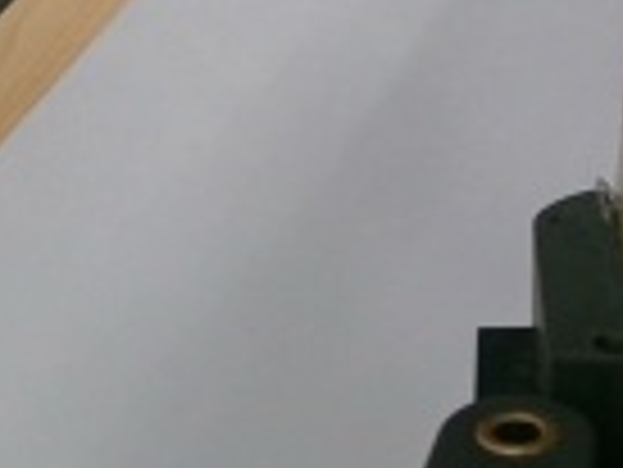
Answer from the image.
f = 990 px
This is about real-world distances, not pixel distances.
The distance of pixel (x=361, y=370) from pixel (x=175, y=315) is about 7.7 cm.
From the viewpoint of this photo, pixel (x=175, y=315) is 37.4 cm away.
The Euclidean distance from pixel (x=434, y=93) to pixel (x=243, y=179) measures 8.1 cm.
Measured from the camera, pixel (x=470, y=188) is 35.6 cm away.
